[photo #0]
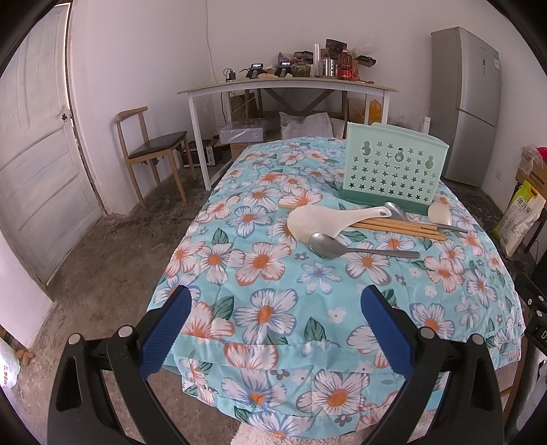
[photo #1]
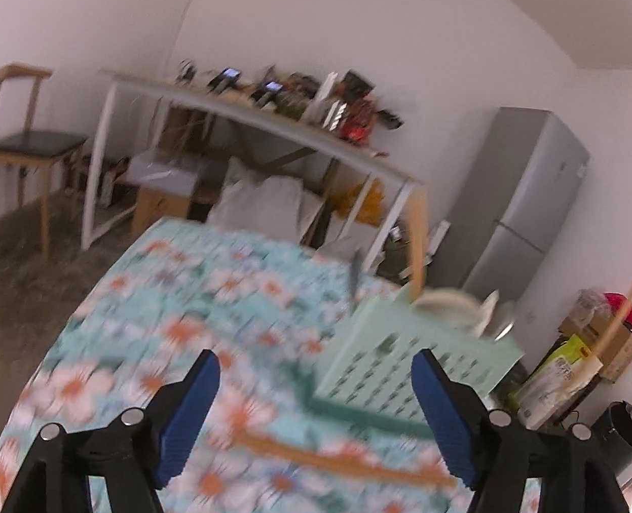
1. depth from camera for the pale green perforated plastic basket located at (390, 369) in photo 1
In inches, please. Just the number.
10.1
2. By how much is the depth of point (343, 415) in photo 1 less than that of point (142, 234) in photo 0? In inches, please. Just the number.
31.8
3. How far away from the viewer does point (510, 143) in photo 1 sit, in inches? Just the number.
70.1
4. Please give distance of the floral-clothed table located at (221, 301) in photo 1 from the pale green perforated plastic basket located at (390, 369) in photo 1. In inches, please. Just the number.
7.8
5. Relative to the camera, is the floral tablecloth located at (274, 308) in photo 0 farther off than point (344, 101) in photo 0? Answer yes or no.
no
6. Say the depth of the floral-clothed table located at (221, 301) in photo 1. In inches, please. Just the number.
13.4
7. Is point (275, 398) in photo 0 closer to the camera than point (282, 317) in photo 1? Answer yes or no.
yes
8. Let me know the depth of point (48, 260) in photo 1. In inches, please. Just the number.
34.0
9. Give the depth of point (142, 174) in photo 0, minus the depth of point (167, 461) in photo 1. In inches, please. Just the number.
51.1
